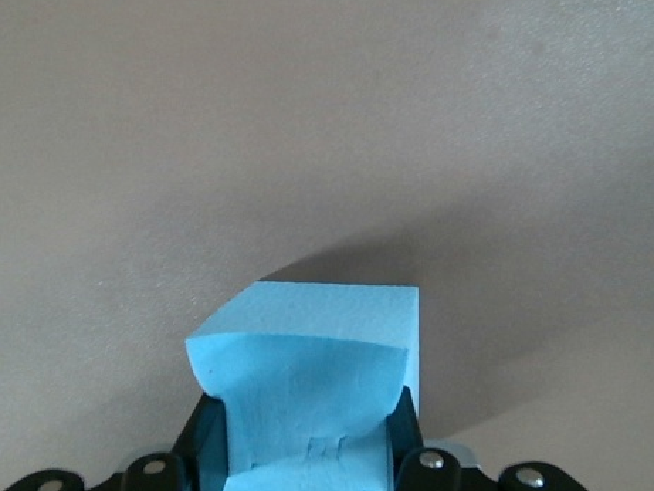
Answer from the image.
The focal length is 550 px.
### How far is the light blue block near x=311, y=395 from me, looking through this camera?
13.5cm

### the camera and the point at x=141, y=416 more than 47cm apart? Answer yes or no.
no

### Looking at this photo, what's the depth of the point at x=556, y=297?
18.3cm

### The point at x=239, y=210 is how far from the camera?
19.7cm

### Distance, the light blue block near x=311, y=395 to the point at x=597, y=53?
13.7cm

